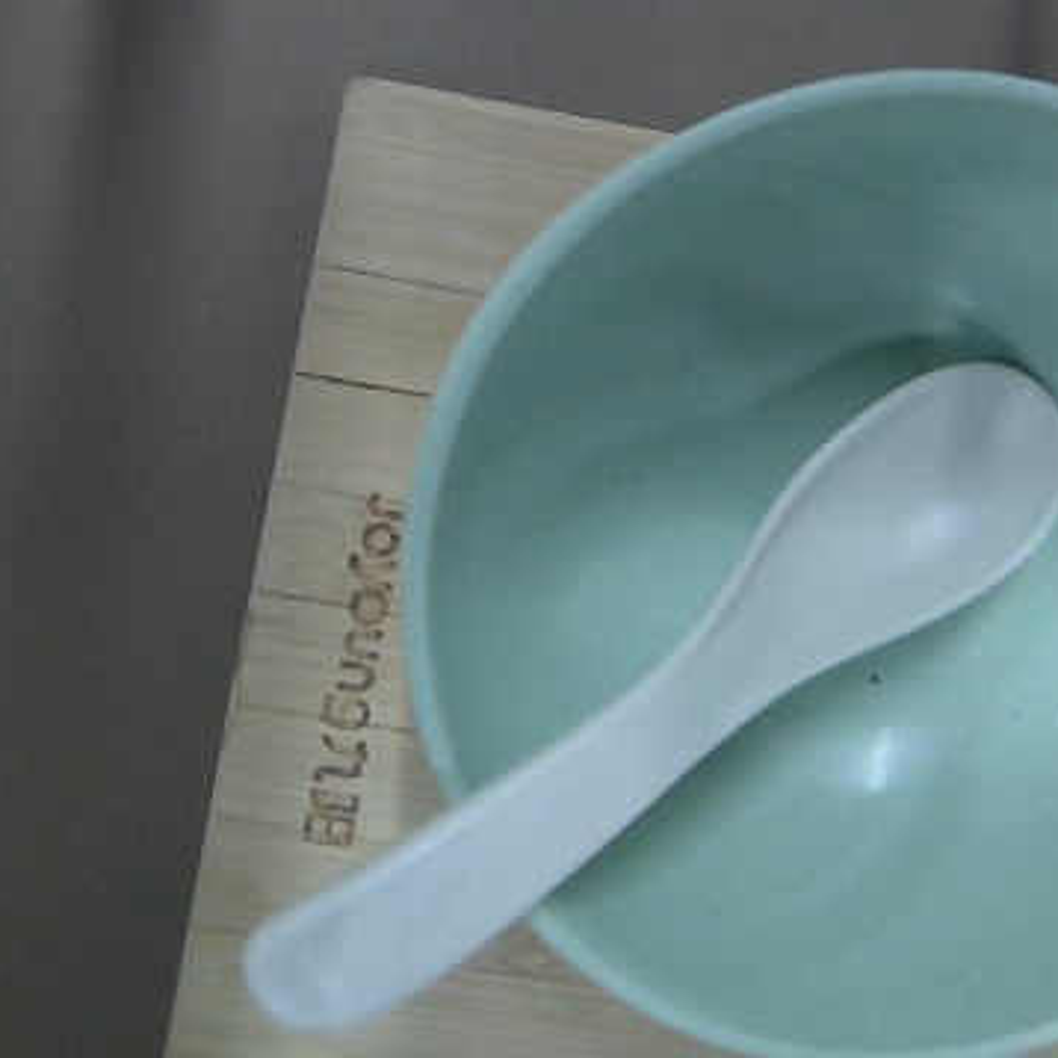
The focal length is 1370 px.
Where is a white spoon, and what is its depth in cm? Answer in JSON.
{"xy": [917, 509], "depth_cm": 21.9}
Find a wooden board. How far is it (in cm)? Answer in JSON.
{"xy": [444, 184], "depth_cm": 28.1}
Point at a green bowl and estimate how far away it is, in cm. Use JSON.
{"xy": [1015, 814], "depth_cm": 21.7}
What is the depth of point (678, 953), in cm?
19.2
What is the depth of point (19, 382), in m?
0.288
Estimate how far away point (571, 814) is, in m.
0.176
